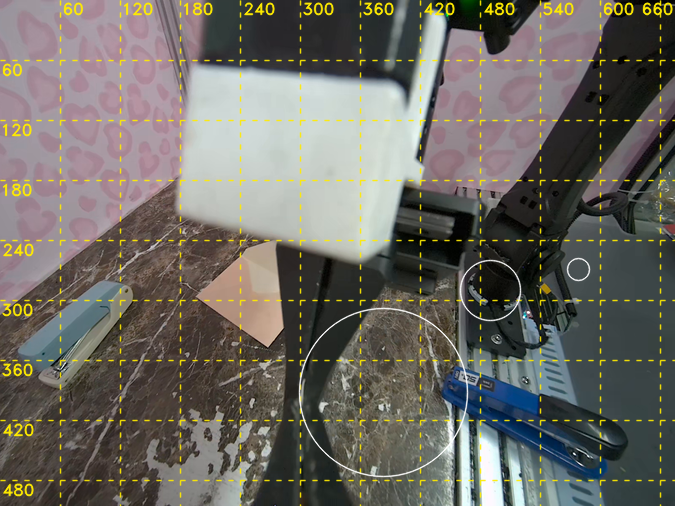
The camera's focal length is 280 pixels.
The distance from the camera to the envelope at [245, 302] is 17.8in.
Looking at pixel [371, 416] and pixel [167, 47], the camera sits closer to pixel [371, 416].
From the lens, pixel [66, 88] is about 18.5in away.
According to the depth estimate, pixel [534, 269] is 15.5in from the camera.
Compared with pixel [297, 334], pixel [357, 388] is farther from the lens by 10.5in.
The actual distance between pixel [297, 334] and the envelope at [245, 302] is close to 14.7in.
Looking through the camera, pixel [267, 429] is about 13.0in away.
